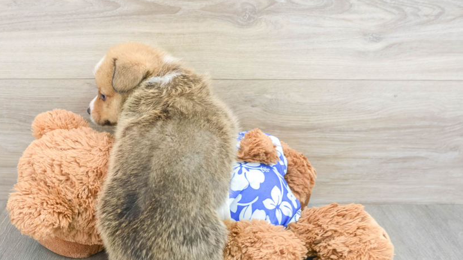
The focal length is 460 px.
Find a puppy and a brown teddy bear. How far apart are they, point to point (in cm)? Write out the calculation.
Puppy: pixel (164, 173), depth ≈ 43.4 cm
Brown teddy bear: pixel (249, 244), depth ≈ 47.1 cm
Offset across the image ≈ 11.1 cm
Depth offset = 47.1 − 43.4 = 3.7 cm
Total distance = √(offset across the image² + depth offset²) = √(11.1² + 3.7²) = 11.7 cm
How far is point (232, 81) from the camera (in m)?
0.58
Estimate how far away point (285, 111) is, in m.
0.60
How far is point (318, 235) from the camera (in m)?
0.51
